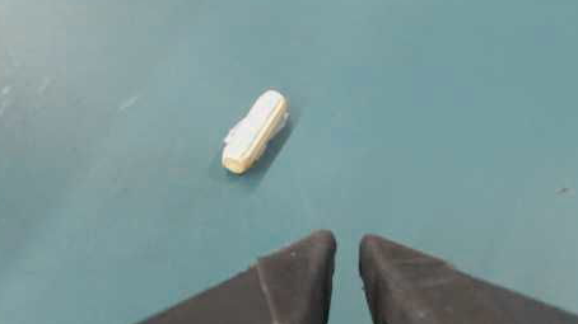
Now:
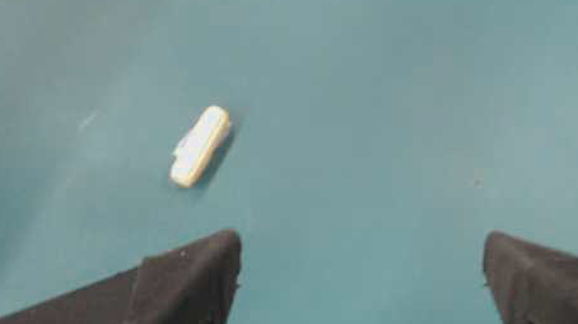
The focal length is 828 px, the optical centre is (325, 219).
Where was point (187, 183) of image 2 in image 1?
[239, 171]
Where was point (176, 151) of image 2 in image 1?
[227, 138]
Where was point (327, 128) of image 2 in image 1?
[393, 126]
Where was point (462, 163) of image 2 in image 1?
[544, 167]
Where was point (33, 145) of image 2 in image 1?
[69, 125]
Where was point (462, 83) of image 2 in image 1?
[536, 90]
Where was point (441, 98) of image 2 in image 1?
[514, 103]
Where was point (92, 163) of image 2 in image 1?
[133, 146]
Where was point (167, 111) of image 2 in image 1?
[218, 99]
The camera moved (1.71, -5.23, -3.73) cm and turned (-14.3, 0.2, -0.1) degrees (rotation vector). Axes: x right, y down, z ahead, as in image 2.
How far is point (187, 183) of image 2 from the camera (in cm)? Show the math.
In image 1: (239, 171)
Lens distortion: small
Without the rotation = (239, 171) rotated by (14.3, -0.2, 0.1) degrees = (232, -44)
Disparity in y = -44 − 183 = -227 px
Pixels from centre = -44 − 219 = -263 px
Depth = (focal length × move down − pixels from centre × move ahead) / disparity = (828 × (-5.23) − (-263) × (-3.73)) / (-227) = (-4330.44 − 980.99) / (-227) = -5311.43 / (-227) = 23.4 cm
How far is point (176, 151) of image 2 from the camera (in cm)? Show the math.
In image 1: (227, 138)
Lens distortion: small
Without the rotation = (227, 138) rotated by (14.3, -0.2, 0.1) degrees = (219, -81)
Disparity in y = -81 − 151 = -232 px
Pixels from centre = -81 − 219 = -300 px
Depth = (focal length × move down − pixels from centre × move ahead) / disparity = (828 × (-5.23) − (-300) × (-3.73)) / (-232) = (-4330.44 − 1119) / (-232) = -5449.44 / (-232) = 23.5 cm
